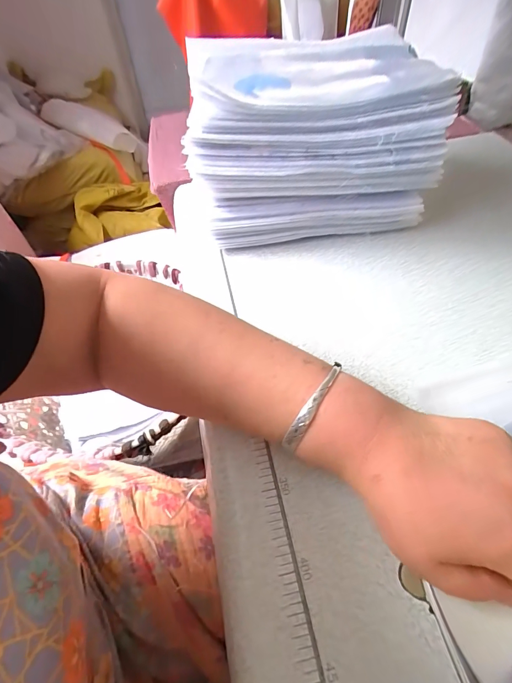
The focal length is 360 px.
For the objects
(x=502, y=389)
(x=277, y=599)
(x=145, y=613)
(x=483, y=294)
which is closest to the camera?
(x=277, y=599)

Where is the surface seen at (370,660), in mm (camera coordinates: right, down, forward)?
(61, 169, 190)

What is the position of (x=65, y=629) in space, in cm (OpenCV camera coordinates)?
(-9.6, 14.6, 18.1)

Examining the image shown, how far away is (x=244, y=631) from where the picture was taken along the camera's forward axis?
0.205 meters

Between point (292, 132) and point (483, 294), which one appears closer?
point (292, 132)

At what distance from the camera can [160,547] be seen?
0.324m

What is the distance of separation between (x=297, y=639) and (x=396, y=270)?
329 mm

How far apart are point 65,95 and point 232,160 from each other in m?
2.378

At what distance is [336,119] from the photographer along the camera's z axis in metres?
0.311

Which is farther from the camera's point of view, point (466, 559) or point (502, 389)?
point (502, 389)

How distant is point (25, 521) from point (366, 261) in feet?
1.205

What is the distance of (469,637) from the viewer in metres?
0.195

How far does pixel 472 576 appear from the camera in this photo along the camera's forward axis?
18.7 centimetres

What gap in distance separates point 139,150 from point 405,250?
178.9 cm

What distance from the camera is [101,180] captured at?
5.000ft

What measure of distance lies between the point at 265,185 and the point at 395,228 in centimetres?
16.7

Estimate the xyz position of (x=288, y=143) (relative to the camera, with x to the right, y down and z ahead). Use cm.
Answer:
(2.9, -17.8, 32.1)

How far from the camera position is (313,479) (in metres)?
0.250

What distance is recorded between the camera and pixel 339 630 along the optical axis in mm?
198

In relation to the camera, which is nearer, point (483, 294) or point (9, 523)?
point (9, 523)

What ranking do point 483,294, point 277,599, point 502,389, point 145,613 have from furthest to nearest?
point 483,294 → point 145,613 → point 502,389 → point 277,599

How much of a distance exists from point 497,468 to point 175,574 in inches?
10.61

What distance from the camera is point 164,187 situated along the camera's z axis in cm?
51.2
